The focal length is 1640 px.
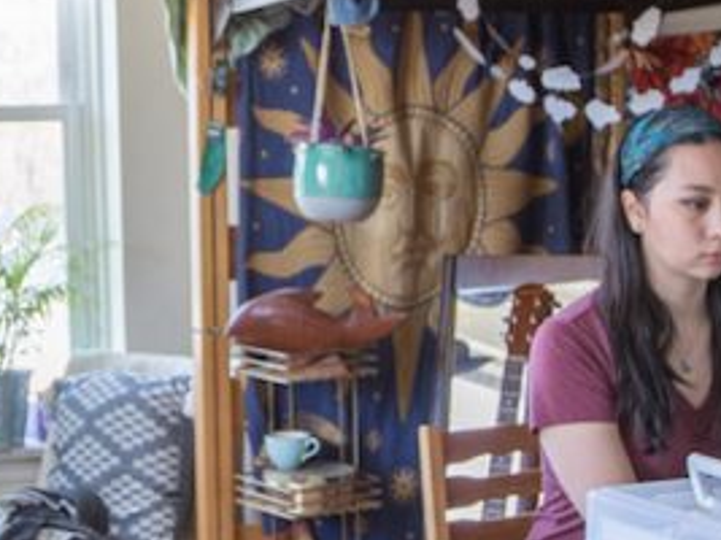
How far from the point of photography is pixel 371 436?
3.90 metres

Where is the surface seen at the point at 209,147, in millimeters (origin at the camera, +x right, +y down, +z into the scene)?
(-337, -274, 3626)

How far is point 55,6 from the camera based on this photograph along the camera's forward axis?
416cm

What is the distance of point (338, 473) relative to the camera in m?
3.61

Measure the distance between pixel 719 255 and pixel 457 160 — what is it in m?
1.68

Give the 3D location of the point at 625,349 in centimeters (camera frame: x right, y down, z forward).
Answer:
(35, 11, 225)

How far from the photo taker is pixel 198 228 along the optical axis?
3.66 meters

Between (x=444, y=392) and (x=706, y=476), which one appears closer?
(x=706, y=476)

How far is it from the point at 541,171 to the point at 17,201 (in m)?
1.33

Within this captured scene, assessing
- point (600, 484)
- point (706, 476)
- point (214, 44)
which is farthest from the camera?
point (214, 44)

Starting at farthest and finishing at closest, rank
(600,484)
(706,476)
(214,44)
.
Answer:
(214,44) → (600,484) → (706,476)

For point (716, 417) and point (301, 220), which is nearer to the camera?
point (716, 417)

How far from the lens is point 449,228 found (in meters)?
3.91

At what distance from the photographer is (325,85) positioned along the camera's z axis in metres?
3.78

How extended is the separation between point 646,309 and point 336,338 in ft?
4.74

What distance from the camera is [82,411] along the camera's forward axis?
3875 millimetres

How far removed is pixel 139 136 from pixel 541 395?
2102 millimetres

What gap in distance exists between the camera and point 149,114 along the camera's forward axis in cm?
413

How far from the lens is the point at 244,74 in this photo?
3.75 meters

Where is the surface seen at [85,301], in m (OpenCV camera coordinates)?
(-0.71, 0.08, 4.20)

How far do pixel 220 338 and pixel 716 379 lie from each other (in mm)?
1585

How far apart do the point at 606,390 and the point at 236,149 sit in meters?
1.71
